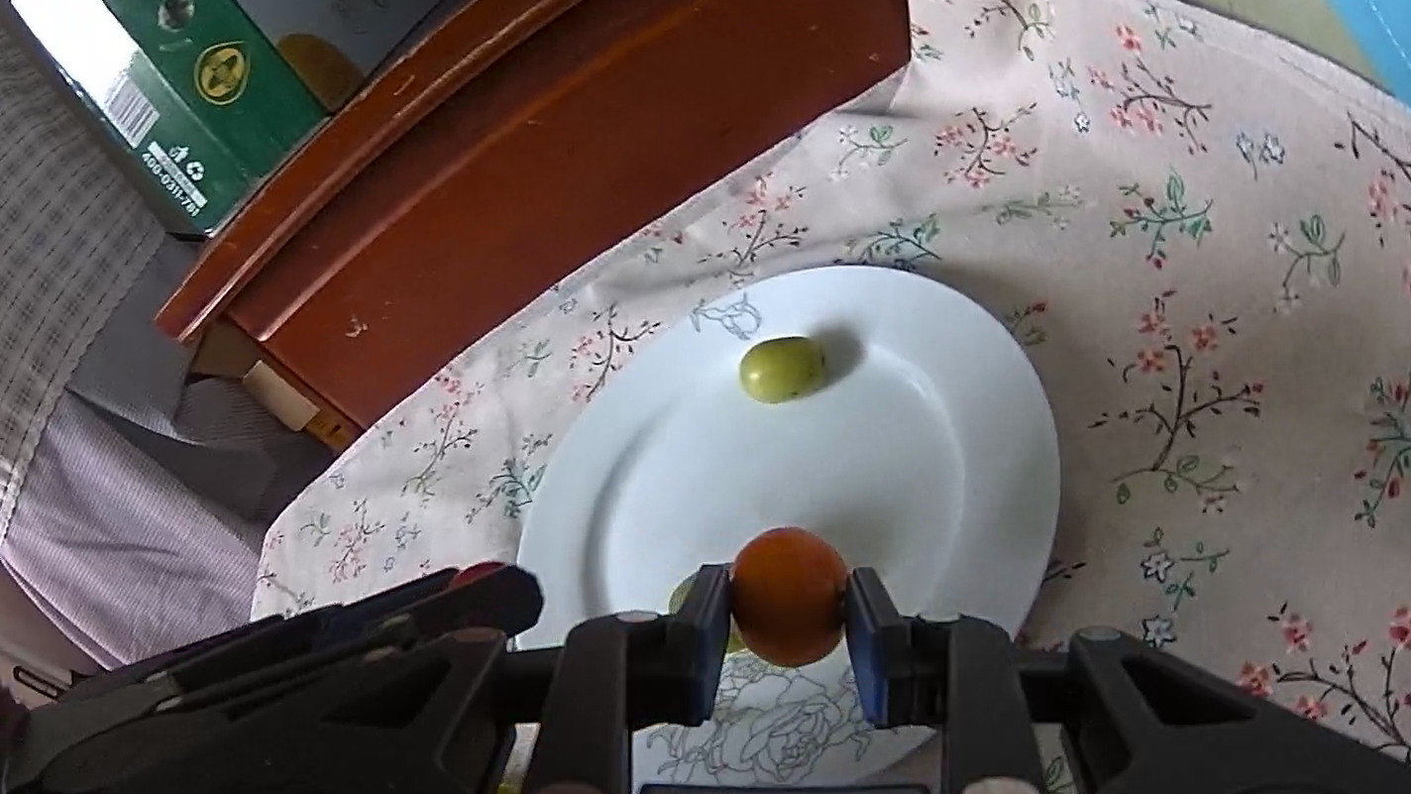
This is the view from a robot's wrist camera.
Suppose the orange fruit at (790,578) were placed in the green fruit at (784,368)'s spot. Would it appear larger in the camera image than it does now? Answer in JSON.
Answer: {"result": "no"}
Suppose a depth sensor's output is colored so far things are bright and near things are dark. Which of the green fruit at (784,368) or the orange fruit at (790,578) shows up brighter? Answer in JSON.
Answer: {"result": "the green fruit"}
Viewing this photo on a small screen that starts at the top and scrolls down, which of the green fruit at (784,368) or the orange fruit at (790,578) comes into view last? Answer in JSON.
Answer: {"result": "the orange fruit"}
